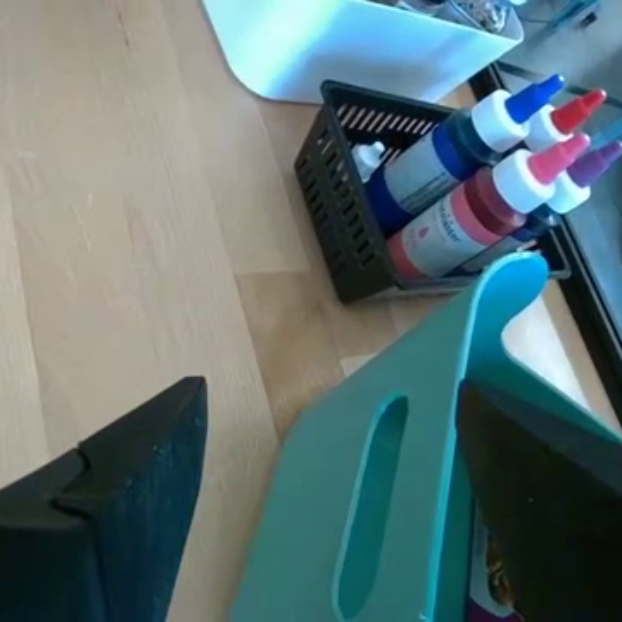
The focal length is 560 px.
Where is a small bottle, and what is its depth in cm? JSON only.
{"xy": [482, 130], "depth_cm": 27.3}
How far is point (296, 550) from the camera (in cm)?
17.7
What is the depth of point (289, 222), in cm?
30.0
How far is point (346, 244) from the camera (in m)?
0.276
